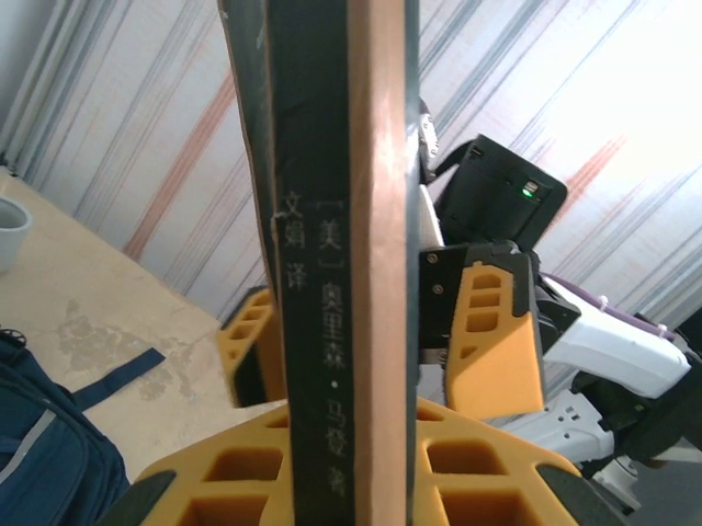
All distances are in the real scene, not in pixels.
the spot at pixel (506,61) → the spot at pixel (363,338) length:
69cm
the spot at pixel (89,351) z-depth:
51cm
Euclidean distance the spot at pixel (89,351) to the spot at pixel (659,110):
84cm
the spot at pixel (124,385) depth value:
50cm
